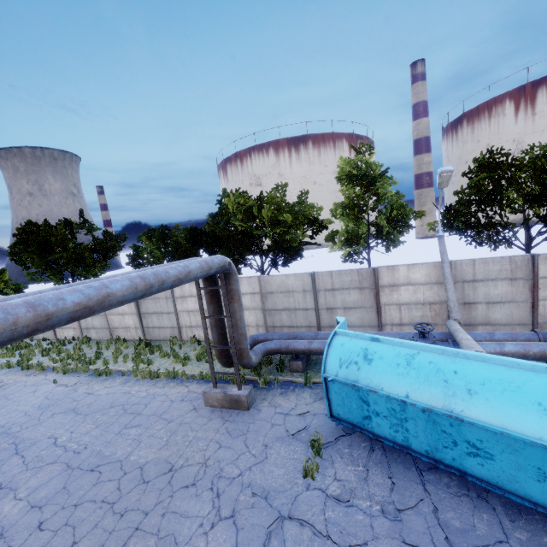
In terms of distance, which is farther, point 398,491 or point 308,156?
point 308,156

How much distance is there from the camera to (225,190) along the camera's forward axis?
17.1 metres

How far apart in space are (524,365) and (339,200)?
7643 cm

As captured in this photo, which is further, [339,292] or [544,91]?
[544,91]

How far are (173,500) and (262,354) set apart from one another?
18.3 ft

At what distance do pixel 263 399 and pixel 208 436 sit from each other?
2.27 metres

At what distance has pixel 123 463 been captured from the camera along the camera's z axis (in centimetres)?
775

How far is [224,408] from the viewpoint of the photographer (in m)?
9.64

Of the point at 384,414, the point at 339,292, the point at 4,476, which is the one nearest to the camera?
the point at 384,414

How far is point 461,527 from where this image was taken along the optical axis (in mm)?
5062

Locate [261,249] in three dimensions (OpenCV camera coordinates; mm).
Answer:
(-752, -1426, 16594)

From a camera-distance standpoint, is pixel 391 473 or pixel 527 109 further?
pixel 527 109

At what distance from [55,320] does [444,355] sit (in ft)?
24.3

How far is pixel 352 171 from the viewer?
727 inches

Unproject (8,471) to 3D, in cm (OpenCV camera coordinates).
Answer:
(-777, 581, 803)

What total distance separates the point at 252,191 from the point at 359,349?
77.6 meters

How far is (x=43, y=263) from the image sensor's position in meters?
19.6

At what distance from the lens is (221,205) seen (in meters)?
17.3

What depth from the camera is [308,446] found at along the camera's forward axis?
291 inches

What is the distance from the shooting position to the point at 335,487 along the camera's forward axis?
6207 mm

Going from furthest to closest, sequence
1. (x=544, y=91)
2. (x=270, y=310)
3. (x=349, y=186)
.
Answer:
(x=544, y=91), (x=349, y=186), (x=270, y=310)

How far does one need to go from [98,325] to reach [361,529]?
19757 mm

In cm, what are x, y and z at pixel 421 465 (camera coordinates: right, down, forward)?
(346, 448, 638)
